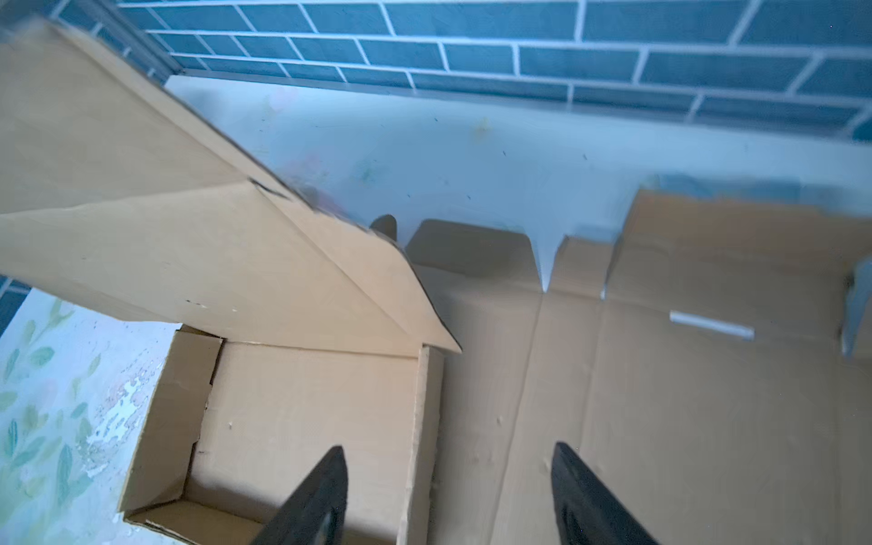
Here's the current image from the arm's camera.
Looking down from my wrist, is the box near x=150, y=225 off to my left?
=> yep
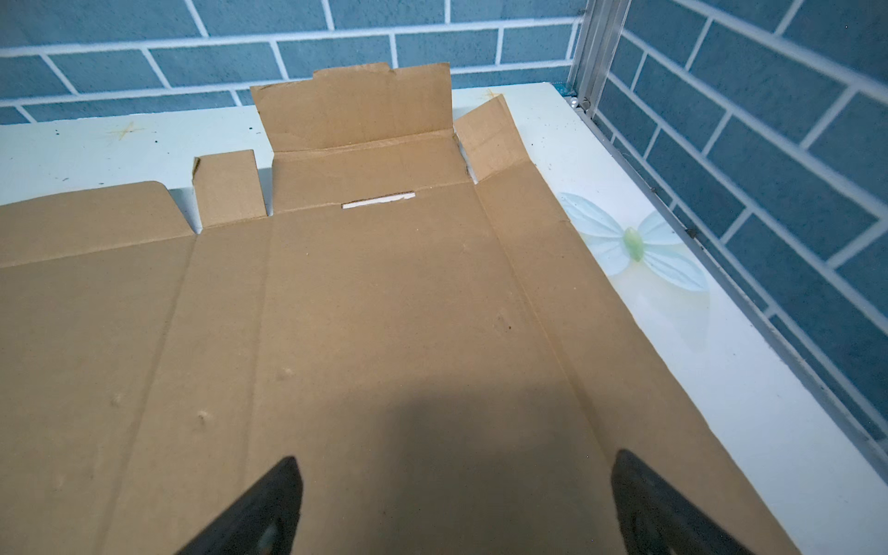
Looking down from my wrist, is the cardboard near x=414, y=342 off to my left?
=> yep
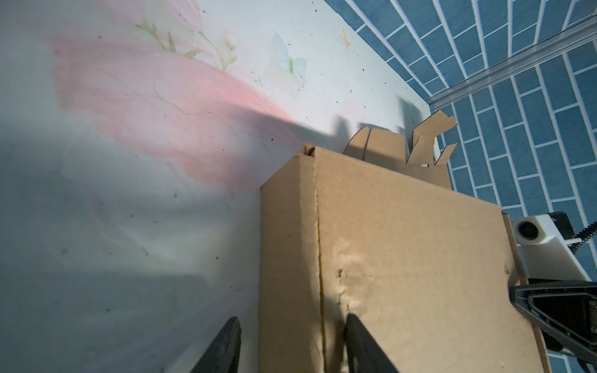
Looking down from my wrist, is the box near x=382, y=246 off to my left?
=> nope
